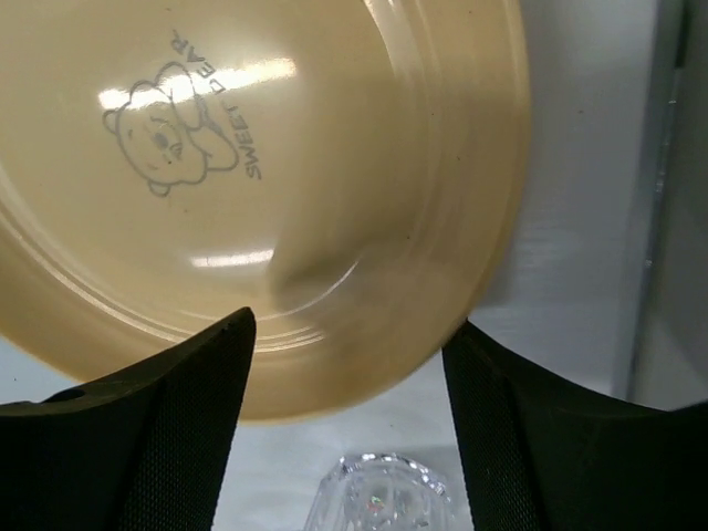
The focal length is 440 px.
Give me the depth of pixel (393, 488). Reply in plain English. The camera is separated from pixel (393, 488) by 20.8 centimeters.
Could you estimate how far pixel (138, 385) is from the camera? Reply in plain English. The image puts pixel (138, 385) at a depth of 8.2 centimeters.
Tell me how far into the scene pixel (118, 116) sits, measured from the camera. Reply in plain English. Relative to the camera, pixel (118, 116) sits at a depth of 13.6 centimeters.
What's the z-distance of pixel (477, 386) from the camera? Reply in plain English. In camera coordinates, pixel (477, 386) has a depth of 10.5 centimeters.
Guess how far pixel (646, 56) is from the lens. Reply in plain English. The distance from the camera to pixel (646, 56) is 10.7 centimeters.
